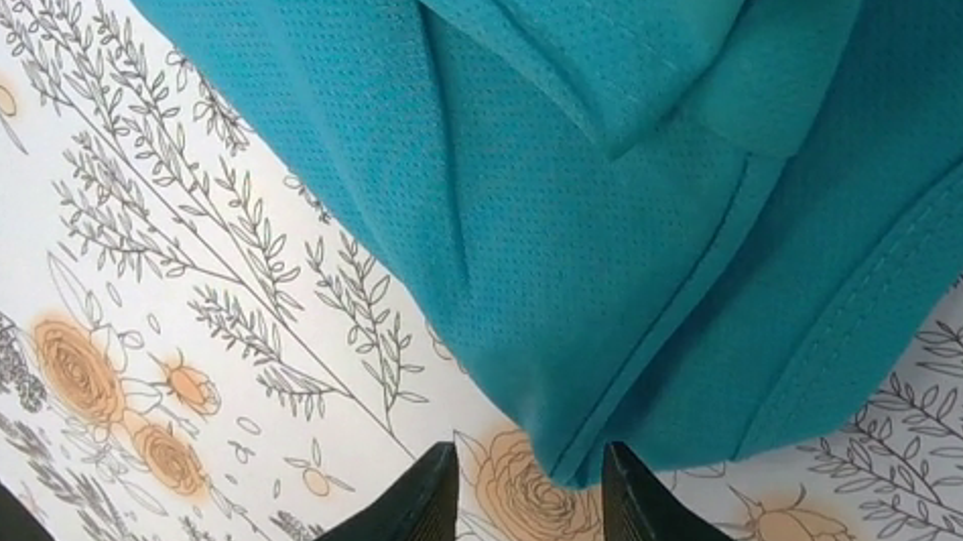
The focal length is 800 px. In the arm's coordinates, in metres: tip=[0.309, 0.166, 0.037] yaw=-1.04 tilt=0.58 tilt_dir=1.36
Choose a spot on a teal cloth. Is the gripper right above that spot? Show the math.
Teal cloth: at (677, 129)
Spot straight below the gripper: (544, 439)
Offset right in the image ~ 0.021 m
Offset up in the image ~ 0.062 m
Image right, in the arm's axes = (cos(yaw), sin(yaw)) = (cos(-1.04), sin(-1.04)) = (0.506, -0.862)
Image up, in the arm's axes = (-sin(yaw), cos(yaw)) = (0.862, 0.506)
Move = offset right * image right + offset up * image up = 0.021 * (0.506, -0.862) + 0.062 * (0.862, 0.506) = (0.064, 0.013) m
New position = tip + move = (0.309, 0.166) + (0.064, 0.013) = (0.373, 0.179) m
Distance to move = sqrt(0.064**2 + 0.013**2) = 0.065 m
Lined up (within 0.02 m)? 0.065 >= 0.02, so no
